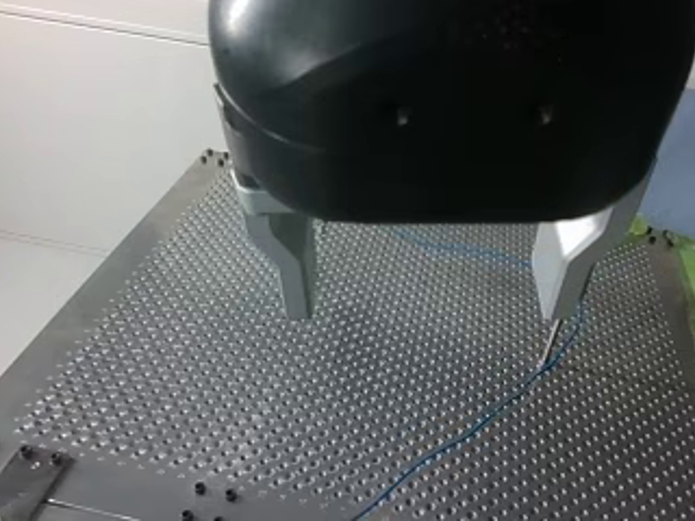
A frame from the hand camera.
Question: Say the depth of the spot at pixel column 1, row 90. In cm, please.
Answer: About 176.4 cm.

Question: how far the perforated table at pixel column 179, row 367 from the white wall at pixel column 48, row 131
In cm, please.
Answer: About 130.0 cm.

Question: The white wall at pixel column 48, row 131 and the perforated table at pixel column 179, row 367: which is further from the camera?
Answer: The white wall.

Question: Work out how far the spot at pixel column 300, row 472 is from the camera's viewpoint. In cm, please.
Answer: About 65.0 cm.

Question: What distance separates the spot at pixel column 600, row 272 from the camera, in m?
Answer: About 0.984 m.

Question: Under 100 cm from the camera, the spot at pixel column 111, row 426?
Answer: Yes.

